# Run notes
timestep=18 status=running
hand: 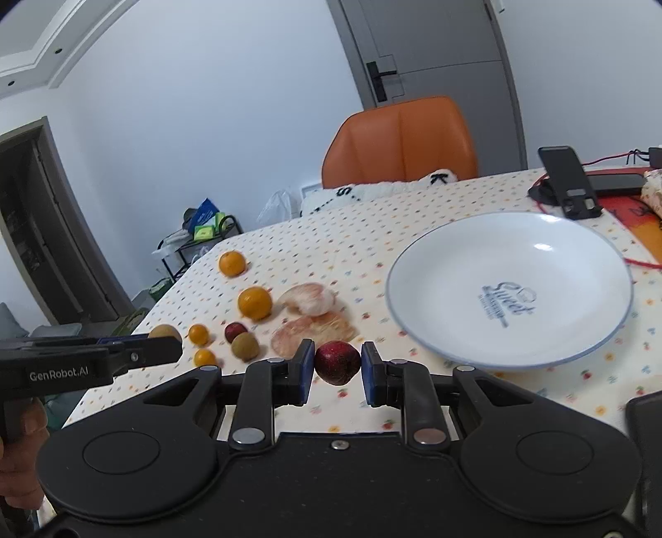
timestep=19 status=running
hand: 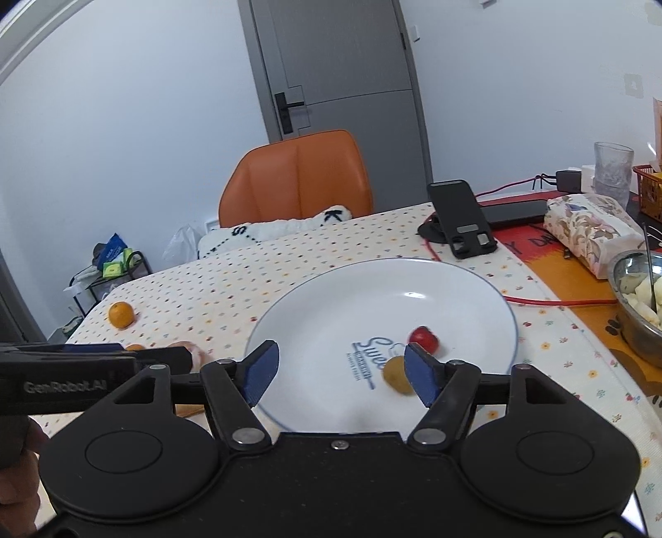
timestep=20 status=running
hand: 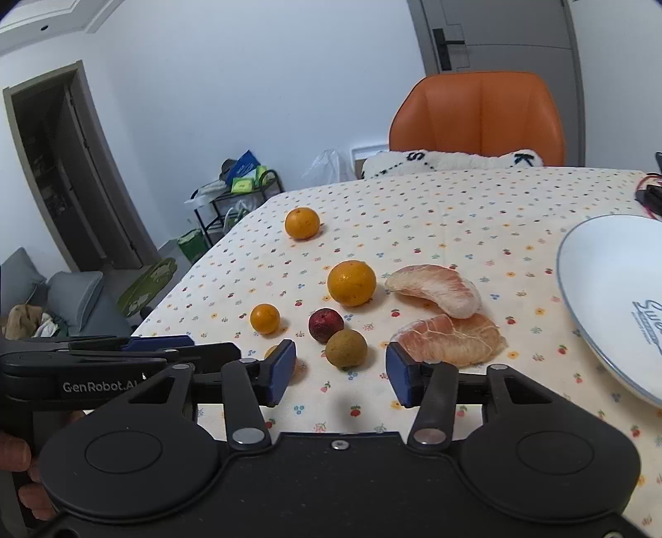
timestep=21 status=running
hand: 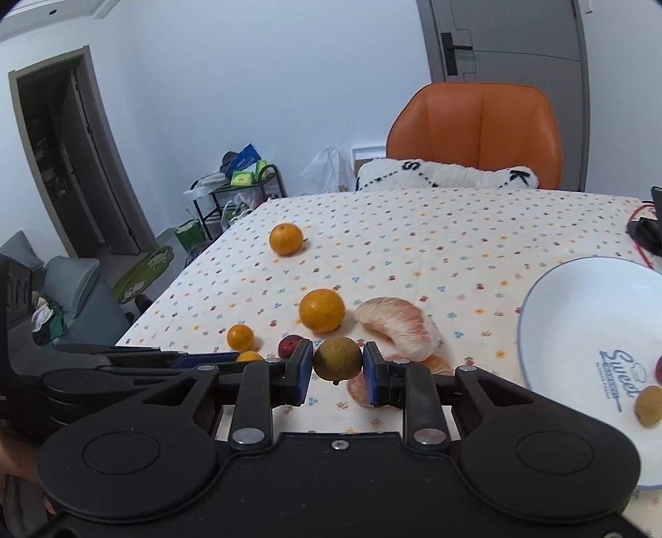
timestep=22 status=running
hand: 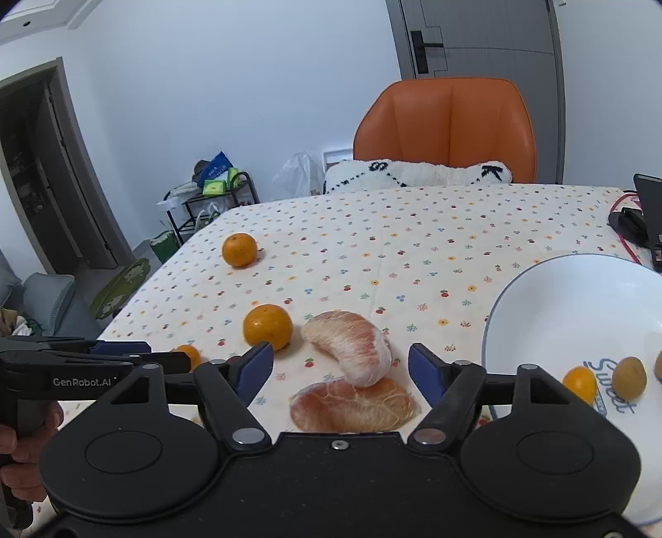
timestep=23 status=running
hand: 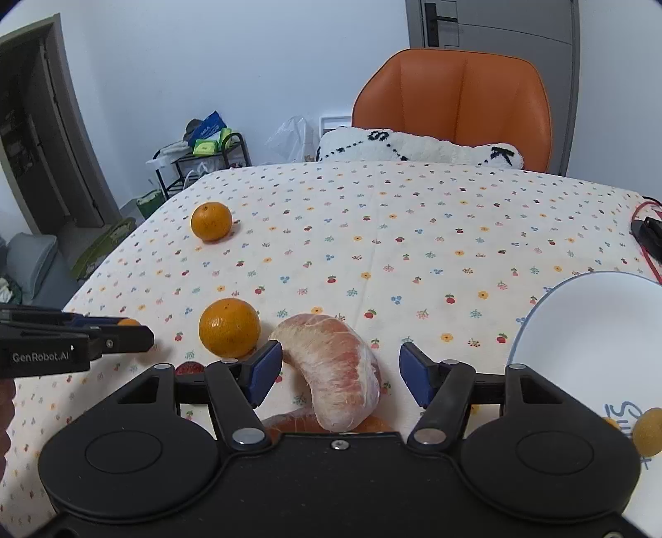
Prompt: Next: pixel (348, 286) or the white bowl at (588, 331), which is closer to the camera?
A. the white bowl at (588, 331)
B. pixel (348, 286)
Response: A

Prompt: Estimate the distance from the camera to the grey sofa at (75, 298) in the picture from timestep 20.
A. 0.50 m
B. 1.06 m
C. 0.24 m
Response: B

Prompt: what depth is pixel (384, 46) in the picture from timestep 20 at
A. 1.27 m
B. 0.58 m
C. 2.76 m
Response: A

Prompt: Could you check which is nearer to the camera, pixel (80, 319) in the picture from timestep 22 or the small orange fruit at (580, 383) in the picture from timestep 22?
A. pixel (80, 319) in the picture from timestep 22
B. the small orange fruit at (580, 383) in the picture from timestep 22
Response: B

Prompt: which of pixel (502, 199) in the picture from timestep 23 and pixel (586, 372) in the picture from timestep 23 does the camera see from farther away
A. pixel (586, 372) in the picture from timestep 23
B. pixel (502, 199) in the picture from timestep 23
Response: B

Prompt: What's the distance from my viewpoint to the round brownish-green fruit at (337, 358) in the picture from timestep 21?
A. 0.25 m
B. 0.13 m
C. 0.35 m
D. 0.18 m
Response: B

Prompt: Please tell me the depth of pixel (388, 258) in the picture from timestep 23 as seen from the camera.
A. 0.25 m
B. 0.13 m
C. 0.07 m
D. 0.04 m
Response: A

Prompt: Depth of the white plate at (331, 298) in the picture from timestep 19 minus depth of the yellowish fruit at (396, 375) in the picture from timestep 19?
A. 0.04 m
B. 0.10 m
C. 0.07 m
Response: B

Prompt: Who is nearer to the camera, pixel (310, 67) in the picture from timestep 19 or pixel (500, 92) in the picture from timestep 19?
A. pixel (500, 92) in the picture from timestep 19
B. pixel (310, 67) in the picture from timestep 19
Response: A

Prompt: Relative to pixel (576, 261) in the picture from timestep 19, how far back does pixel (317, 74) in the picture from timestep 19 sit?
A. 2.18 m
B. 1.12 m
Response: B

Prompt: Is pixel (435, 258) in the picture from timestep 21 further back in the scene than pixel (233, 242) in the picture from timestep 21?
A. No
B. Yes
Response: A

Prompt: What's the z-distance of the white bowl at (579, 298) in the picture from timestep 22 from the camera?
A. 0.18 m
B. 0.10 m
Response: A

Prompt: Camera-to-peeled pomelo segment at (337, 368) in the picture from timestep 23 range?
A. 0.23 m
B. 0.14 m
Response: B

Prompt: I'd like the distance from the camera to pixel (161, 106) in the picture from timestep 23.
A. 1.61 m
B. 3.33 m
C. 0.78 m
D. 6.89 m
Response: A

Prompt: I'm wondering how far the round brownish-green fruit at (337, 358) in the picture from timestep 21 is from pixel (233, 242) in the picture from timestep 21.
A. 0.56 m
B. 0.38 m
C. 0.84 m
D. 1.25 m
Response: B

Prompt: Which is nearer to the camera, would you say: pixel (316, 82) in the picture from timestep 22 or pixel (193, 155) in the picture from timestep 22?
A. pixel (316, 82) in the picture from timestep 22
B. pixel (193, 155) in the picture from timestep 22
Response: A

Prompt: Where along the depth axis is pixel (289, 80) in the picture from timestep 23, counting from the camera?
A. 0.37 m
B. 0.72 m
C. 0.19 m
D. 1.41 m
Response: D

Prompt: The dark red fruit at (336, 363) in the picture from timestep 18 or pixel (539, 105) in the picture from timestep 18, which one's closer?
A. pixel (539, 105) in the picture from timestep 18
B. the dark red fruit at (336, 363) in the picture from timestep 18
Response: B

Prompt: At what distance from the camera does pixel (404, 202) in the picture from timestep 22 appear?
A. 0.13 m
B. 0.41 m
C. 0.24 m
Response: B

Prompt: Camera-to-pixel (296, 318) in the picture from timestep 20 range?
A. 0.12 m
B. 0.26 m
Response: B

